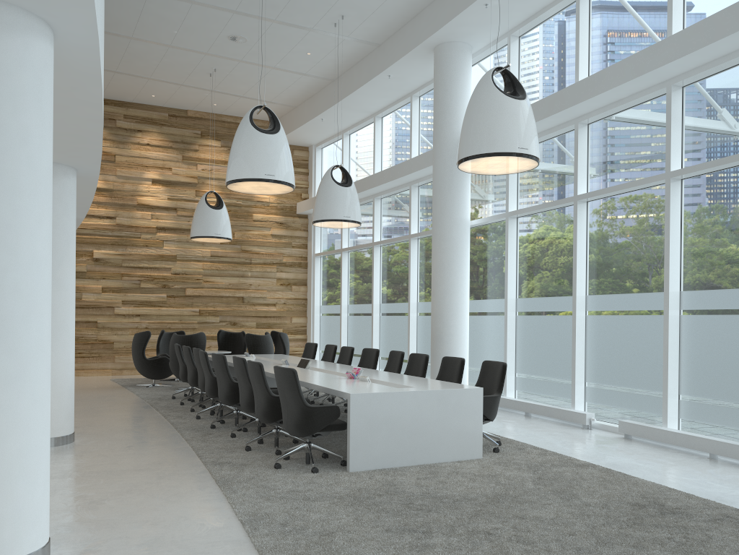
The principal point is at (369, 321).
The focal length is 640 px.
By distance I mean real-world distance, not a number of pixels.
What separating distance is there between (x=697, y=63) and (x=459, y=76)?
451 cm

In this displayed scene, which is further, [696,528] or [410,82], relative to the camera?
[410,82]

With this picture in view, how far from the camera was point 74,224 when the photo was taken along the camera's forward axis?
726 centimetres

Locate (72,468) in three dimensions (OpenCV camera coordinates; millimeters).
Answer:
(-2785, 1374, 6002)

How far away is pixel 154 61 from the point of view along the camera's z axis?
13.2 metres

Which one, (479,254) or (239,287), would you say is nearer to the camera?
(479,254)

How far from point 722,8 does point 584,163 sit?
8.07 feet

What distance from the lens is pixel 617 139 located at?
27.9 ft

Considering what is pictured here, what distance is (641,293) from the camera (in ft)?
26.6

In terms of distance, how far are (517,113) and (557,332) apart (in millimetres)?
4031

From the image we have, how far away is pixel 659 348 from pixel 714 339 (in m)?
0.77

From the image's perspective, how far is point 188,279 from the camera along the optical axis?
16267 millimetres

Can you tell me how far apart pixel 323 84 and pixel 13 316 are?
481 inches

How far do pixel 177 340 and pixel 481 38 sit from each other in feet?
25.1

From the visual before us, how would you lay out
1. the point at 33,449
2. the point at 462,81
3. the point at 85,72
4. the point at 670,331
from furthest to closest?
1. the point at 462,81
2. the point at 670,331
3. the point at 85,72
4. the point at 33,449

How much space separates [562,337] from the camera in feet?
31.0

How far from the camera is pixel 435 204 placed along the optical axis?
1102 centimetres

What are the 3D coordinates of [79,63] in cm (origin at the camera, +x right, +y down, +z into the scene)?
(-192, -171, 425)

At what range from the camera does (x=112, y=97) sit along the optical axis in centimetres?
1537

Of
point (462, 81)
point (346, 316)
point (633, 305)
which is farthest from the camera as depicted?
point (346, 316)

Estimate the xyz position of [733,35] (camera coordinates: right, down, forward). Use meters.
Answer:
(3.63, -2.85, 6.38)

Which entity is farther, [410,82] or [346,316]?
[346,316]

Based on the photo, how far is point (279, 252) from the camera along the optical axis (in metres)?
17.3
